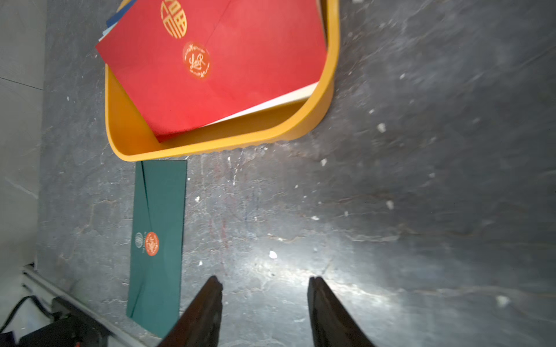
Drag the round orange-red seal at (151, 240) horizontally toward the nearest side edge of the frame. Which of its sides is at the front, left or right?
Left
Right or left: which direction should I push the dark green envelope to widen its gap from the photo's centre line?
Left
Pushing the round orange-red seal rightward: does that bring it nearer the image centre?
Yes
